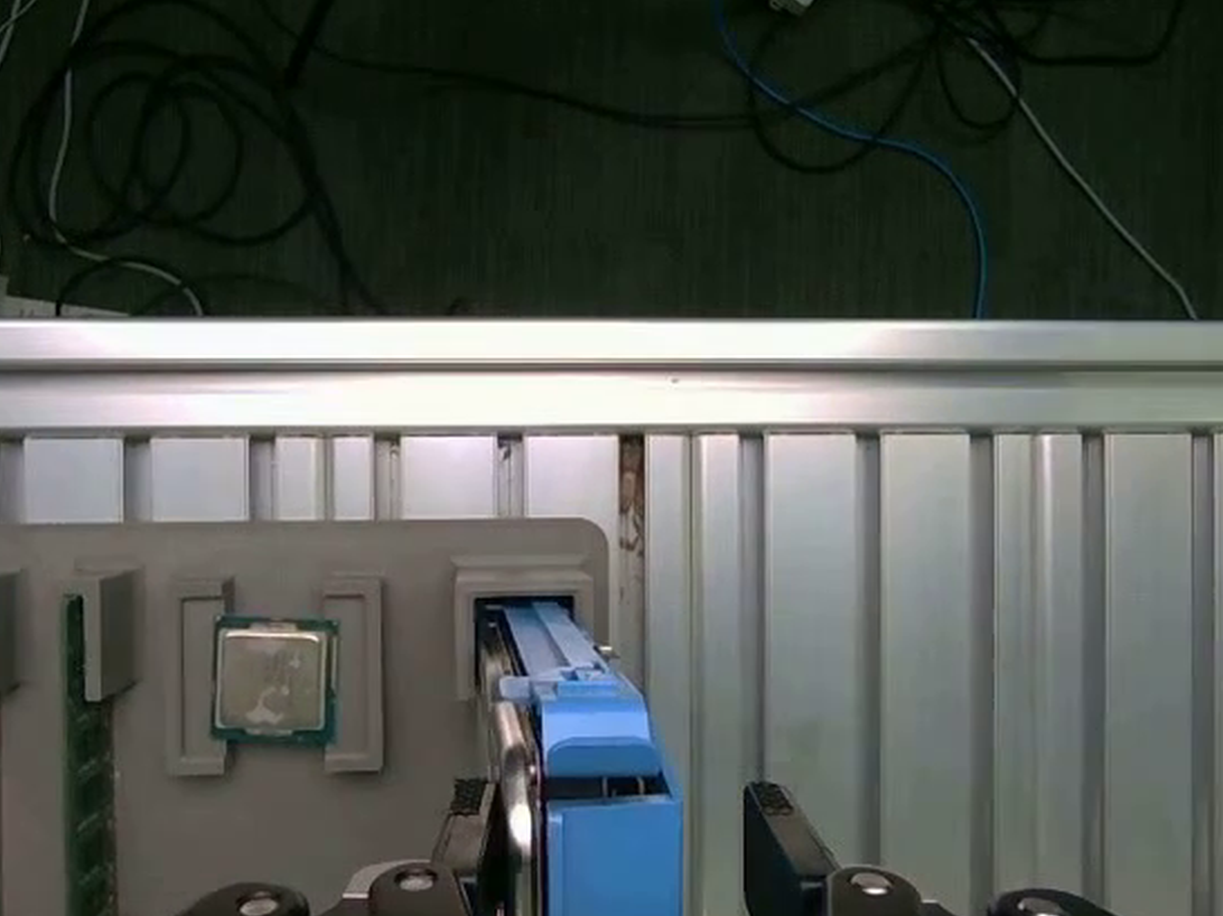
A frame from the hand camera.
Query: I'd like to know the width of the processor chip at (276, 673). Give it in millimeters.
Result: Around 36 millimeters
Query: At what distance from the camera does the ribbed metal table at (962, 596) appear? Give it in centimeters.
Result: Around 30.0 centimeters
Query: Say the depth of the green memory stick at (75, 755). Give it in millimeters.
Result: Around 250 millimeters
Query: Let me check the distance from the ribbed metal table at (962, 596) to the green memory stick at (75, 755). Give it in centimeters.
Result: Around 28.2 centimeters
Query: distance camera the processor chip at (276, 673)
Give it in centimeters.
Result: Around 26.5 centimeters
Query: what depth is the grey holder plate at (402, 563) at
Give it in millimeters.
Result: Around 278 millimeters
